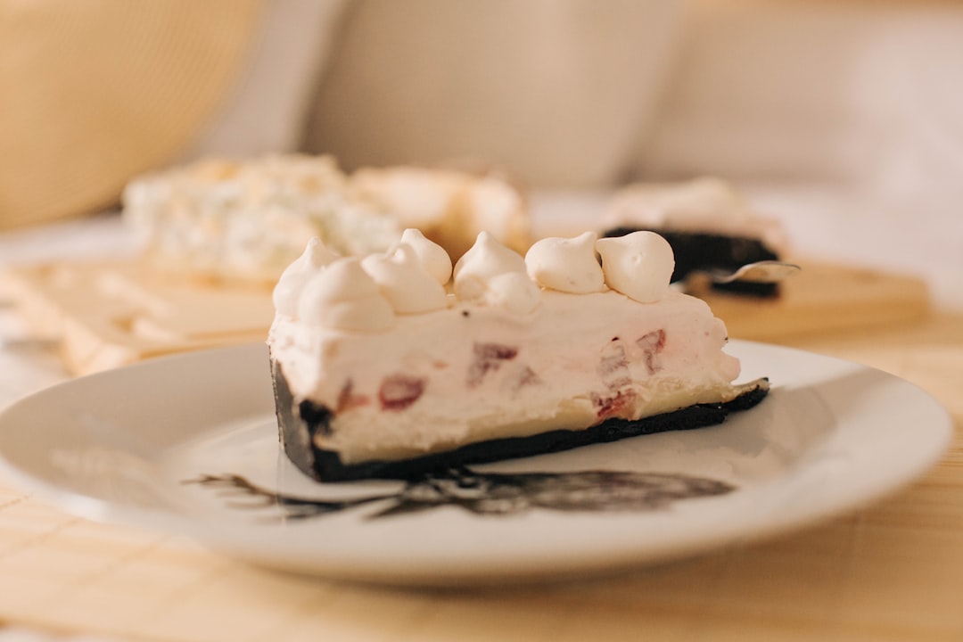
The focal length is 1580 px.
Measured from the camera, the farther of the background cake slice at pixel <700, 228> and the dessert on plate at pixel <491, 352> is the background cake slice.
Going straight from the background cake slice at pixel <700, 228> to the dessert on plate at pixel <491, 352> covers 21.9 cm.
